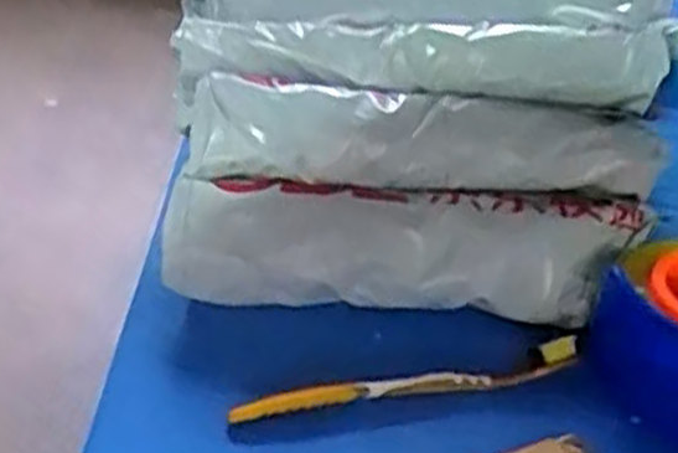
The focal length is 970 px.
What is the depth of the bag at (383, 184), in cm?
52.0
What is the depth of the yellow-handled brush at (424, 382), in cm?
47.7
